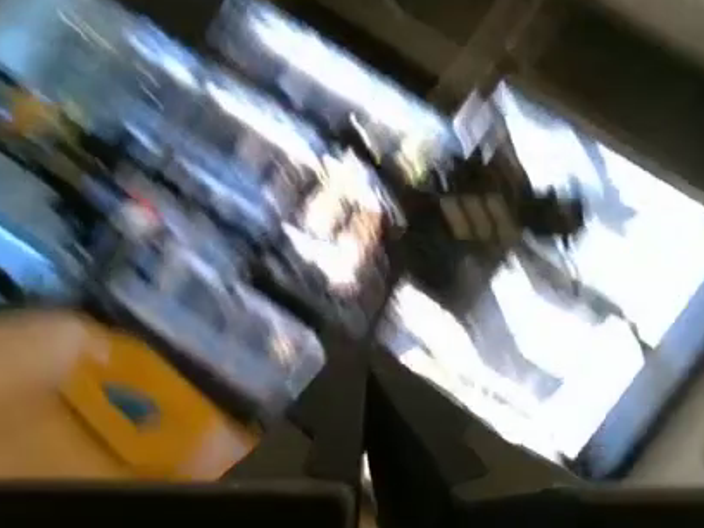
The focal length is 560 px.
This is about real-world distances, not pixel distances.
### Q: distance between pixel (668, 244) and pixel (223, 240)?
7.7ft.

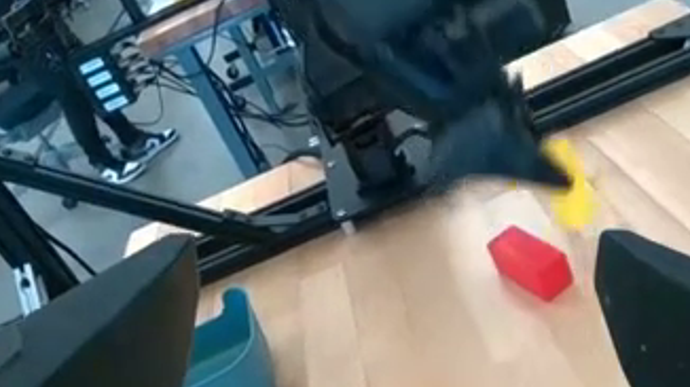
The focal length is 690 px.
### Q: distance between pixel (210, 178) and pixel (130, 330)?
8.8ft.

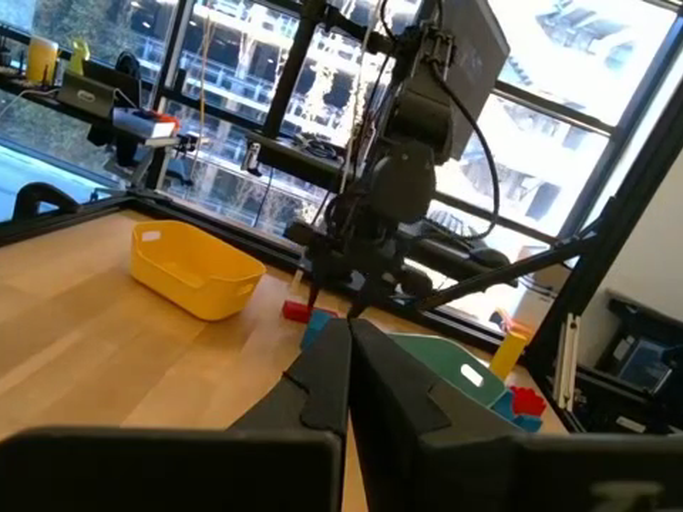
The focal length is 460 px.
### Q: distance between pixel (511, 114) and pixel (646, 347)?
5.9ft.

